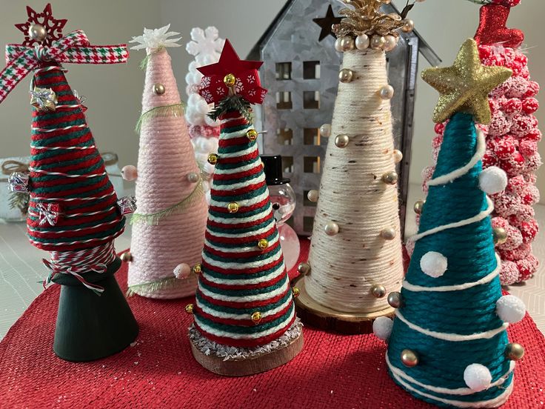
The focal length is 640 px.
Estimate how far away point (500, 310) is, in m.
0.488
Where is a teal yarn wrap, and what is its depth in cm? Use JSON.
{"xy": [458, 271], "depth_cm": 48.5}
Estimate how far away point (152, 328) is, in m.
0.618
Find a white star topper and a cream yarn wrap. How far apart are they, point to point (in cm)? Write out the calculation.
White star topper: at (155, 39), depth ~ 62.7 cm
Cream yarn wrap: at (358, 198), depth ~ 57.7 cm
Gap in the image plane ~ 24.9 cm
Depth gap = 62.7 - 57.7 = 5.0 cm
Straight-line distance = sqrt(gap in the image plane**2 + depth gap**2) = sqrt(24.9**2 + 5.0**2) = 25.4 cm
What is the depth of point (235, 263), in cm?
53.2
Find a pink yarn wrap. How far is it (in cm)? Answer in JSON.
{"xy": [166, 193], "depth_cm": 65.2}
